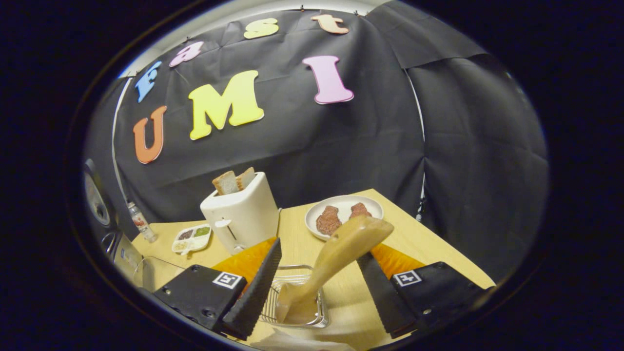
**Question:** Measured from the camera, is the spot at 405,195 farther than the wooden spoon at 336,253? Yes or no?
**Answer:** yes

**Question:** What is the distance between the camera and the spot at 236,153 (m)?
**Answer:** 0.555m

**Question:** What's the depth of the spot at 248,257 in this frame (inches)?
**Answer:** 4.0in

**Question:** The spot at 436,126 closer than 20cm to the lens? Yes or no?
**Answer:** no

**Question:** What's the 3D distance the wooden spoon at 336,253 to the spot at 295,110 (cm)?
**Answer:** 58.5cm

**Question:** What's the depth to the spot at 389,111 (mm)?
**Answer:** 588mm

